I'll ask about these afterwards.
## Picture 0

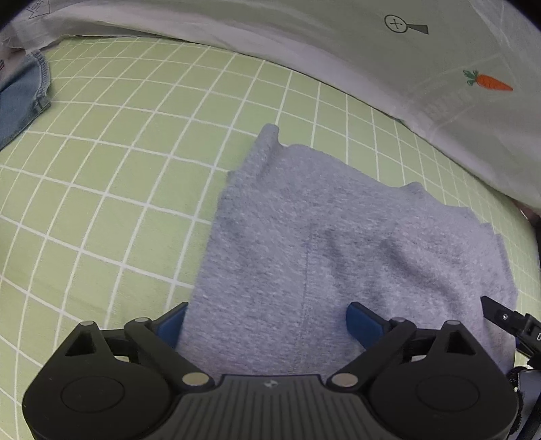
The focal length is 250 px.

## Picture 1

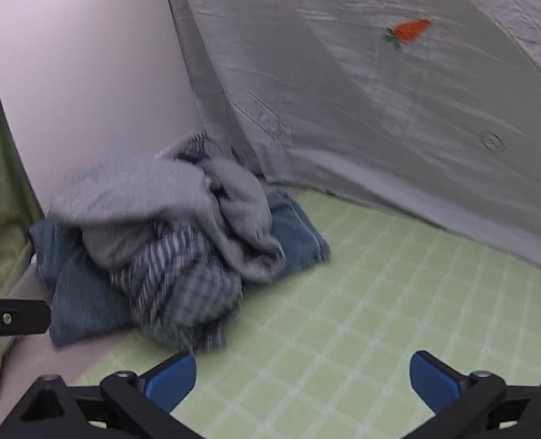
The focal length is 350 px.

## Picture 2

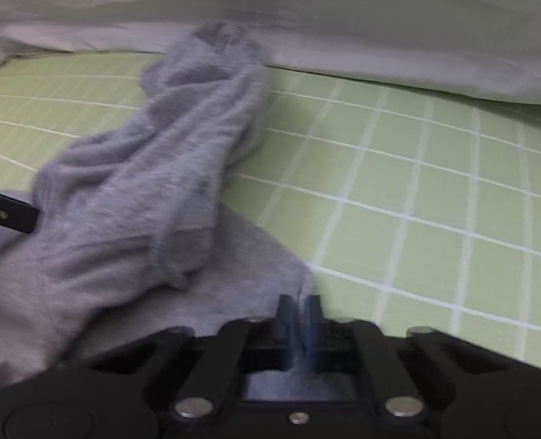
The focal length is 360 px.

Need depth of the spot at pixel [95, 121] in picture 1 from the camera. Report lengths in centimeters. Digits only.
56.2
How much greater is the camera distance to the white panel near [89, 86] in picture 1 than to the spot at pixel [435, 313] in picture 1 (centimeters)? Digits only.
18.5
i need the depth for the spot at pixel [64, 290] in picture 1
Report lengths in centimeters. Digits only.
39.6
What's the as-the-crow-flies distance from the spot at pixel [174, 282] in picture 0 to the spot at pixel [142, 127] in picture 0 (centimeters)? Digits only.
14.4
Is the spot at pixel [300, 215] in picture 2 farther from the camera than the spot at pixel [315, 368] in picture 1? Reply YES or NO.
NO
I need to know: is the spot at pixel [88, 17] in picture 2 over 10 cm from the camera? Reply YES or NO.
YES
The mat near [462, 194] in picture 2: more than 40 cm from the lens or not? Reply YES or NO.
NO
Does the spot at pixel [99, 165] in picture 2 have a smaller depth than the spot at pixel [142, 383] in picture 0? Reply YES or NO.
NO
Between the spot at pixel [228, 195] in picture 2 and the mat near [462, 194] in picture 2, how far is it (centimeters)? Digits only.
14.6
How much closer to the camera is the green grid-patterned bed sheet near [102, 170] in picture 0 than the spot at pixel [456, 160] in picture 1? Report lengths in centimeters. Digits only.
27.3
